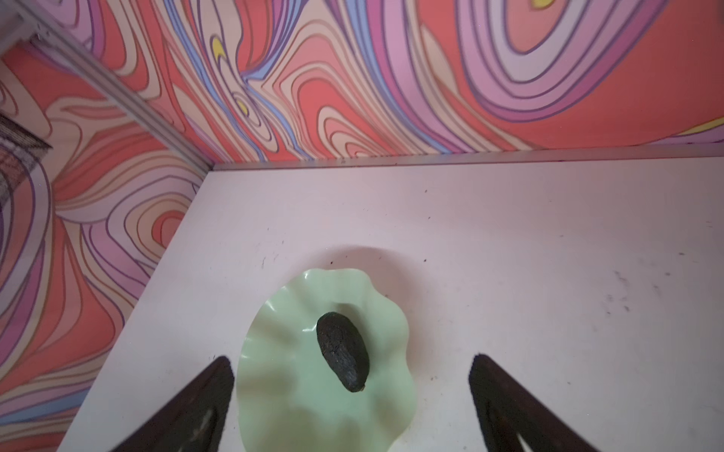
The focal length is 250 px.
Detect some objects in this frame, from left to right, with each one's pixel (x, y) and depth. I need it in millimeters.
- pale green scalloped plate: [289, 399]; 340 mm
- dark oblong vegetable: [341, 345]; 307 mm

